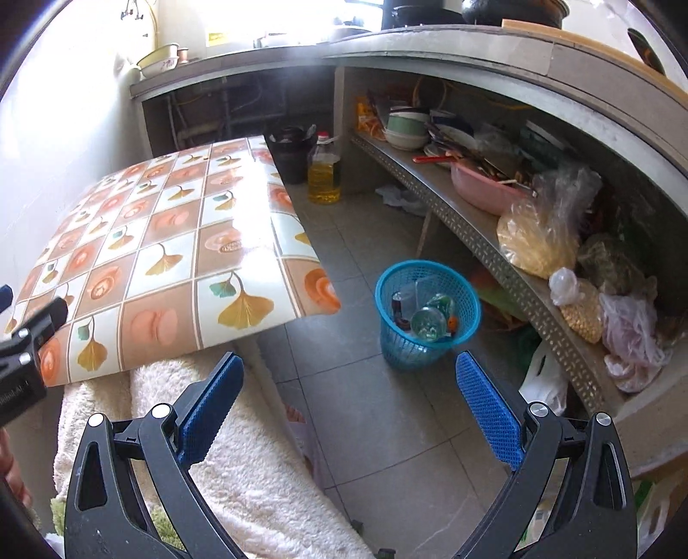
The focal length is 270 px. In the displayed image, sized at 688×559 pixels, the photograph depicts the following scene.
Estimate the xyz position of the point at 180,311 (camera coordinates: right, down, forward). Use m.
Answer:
(-0.173, 0.029, 0.228)

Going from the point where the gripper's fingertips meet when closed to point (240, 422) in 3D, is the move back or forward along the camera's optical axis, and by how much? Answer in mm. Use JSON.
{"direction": "forward", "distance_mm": 65}

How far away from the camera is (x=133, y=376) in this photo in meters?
0.182

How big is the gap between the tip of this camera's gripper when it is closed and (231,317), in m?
0.150

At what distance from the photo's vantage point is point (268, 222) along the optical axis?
12.99 inches

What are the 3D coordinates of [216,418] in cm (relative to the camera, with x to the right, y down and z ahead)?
(-4.9, 4.9, 7.7)

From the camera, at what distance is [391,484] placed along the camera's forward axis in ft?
1.542

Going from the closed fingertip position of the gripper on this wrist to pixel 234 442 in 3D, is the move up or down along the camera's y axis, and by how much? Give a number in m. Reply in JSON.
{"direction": "down", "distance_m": 0.099}

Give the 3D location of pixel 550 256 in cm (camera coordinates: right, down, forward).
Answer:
(38.8, -5.2, 40.8)

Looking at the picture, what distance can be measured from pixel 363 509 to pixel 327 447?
0.593ft

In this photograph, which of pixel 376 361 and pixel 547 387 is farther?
pixel 376 361

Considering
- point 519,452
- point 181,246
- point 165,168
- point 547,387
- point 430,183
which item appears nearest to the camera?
point 519,452

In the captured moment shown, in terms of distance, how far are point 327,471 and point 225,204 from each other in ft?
1.917

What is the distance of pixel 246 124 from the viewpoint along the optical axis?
1297 millimetres

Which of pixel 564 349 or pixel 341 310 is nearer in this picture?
pixel 564 349

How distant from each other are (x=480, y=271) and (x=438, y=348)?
0.385 metres

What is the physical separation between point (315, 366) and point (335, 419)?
15.7 cm

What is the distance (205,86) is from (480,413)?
1517mm

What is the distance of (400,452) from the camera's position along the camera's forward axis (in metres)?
0.528

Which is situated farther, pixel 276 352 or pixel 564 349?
pixel 276 352

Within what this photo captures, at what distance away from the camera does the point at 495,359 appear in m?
0.678

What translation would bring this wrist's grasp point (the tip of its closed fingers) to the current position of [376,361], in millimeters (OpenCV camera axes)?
(66, 180, 570)

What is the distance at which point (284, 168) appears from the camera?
1.278 m

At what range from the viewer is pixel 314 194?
121.8 cm

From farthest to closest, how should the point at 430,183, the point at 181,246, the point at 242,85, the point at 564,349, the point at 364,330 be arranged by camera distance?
the point at 242,85 > the point at 364,330 > the point at 430,183 > the point at 564,349 > the point at 181,246

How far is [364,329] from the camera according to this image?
77.2 centimetres

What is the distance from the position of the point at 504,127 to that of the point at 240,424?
1.086 metres
